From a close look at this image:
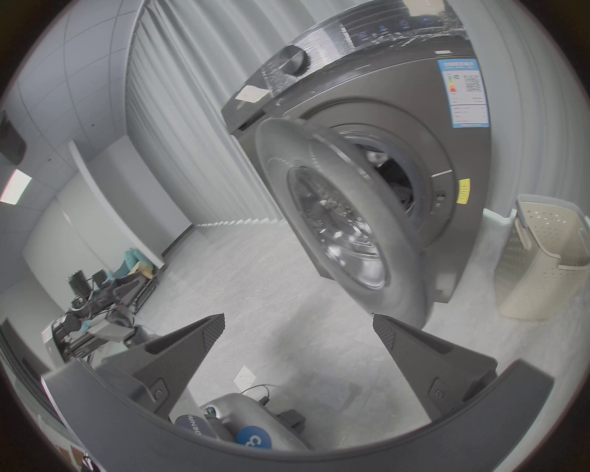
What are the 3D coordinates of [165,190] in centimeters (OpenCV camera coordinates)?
(-283.9, -98.8, 282.3)

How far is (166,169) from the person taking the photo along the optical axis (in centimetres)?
205.2

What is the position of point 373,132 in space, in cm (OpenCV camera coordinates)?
(14.6, -19.3, 24.6)

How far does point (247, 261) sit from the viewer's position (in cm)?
129.4

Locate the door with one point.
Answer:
(339, 227)

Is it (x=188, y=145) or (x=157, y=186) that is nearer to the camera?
(x=188, y=145)

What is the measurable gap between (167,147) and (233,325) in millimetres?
2273

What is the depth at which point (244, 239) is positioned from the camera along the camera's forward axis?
1.63 meters

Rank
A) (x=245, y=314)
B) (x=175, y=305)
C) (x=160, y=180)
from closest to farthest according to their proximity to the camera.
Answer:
(x=245, y=314) → (x=175, y=305) → (x=160, y=180)

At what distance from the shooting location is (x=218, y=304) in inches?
40.76

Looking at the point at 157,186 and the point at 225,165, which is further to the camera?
the point at 157,186

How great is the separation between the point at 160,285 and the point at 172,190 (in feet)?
5.82

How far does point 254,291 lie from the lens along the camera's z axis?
0.98 m

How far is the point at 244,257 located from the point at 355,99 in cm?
134.3

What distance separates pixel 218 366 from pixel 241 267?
0.76 metres

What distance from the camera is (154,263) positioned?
2.09 metres

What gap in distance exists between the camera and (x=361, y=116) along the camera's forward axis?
235 mm

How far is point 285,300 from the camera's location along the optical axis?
0.82 m
